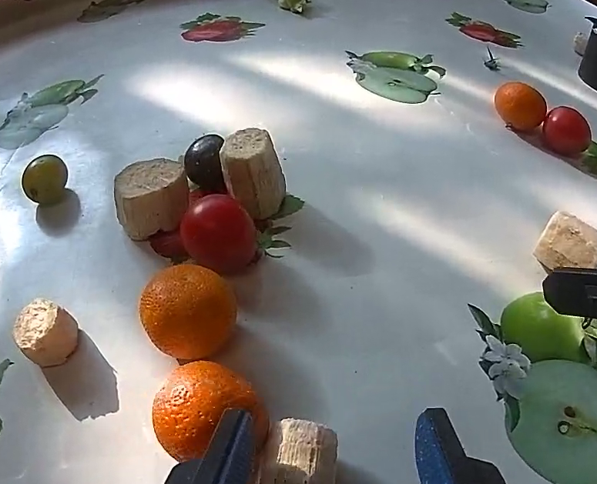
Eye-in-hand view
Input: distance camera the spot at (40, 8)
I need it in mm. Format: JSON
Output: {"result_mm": 511}
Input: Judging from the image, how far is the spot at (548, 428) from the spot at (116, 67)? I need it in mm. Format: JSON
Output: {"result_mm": 387}
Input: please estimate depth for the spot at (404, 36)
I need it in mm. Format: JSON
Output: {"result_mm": 402}
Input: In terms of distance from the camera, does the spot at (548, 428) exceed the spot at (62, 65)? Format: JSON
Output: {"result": false}
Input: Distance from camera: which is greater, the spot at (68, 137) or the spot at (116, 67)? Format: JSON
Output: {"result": "spot at (116, 67)"}
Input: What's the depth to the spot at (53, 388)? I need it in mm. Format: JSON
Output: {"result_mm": 161}
